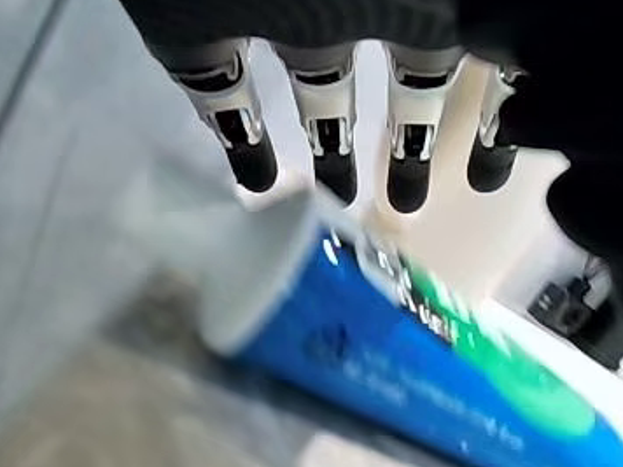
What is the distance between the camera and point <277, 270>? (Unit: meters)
about 0.127 m
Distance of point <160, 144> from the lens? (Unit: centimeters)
about 50.5 cm
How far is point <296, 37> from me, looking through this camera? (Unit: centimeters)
about 7.4 cm
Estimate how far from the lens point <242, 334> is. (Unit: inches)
about 4.9 in
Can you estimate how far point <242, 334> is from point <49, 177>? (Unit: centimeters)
about 43.6 cm
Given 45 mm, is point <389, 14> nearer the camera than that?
no
